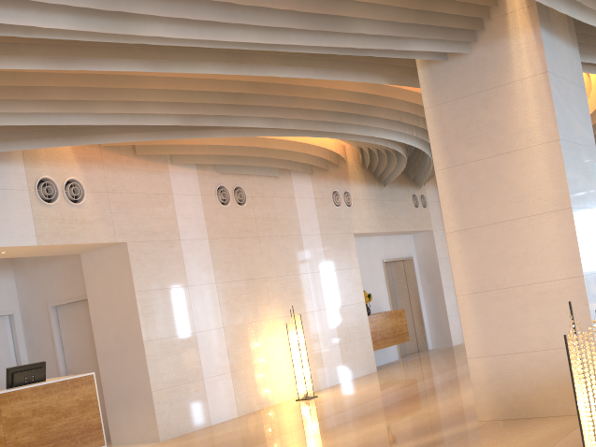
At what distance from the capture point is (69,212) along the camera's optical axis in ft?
32.8

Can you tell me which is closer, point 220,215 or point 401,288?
point 220,215

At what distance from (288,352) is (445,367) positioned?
278 centimetres

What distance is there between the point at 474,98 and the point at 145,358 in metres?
5.29

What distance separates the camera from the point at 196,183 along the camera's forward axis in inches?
474

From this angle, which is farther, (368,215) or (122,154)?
(368,215)

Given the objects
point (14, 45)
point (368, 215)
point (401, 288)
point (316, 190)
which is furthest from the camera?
point (401, 288)

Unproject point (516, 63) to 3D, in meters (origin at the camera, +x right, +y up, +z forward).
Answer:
(2.01, 1.47, 7.79)

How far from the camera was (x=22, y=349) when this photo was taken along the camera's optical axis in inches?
477

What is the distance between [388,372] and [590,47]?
7217 millimetres

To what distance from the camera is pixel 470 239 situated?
26.4 feet

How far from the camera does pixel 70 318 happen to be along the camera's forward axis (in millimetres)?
11747

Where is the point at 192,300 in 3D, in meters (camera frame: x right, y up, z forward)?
(-1.47, -1.07, 11.46)

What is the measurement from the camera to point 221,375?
11.6 meters

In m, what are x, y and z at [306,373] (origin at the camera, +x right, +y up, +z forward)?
(0.13, -2.29, 12.52)

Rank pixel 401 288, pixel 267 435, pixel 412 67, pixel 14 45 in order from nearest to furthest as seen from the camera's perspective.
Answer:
pixel 14 45
pixel 412 67
pixel 267 435
pixel 401 288

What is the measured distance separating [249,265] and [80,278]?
2.56 meters

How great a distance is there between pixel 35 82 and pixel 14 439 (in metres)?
3.79

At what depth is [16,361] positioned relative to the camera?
12090mm

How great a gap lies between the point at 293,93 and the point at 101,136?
7.11ft

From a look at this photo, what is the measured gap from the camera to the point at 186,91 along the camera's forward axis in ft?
28.5

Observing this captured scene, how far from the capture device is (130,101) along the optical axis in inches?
331

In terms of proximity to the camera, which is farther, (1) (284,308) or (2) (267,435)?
(1) (284,308)
